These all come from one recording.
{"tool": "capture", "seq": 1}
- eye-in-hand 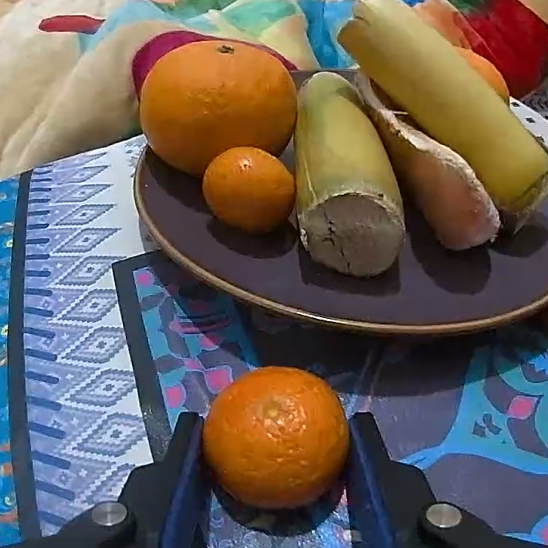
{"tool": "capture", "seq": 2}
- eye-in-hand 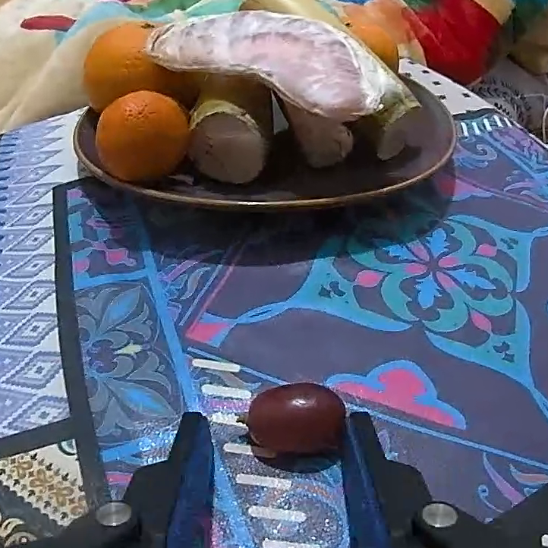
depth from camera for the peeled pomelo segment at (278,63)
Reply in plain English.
I'd say 0.157 m.
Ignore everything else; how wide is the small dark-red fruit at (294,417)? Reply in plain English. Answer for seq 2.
It measures about 0.026 m.
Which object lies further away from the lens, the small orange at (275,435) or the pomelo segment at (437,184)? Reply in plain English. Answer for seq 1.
The pomelo segment is deeper.
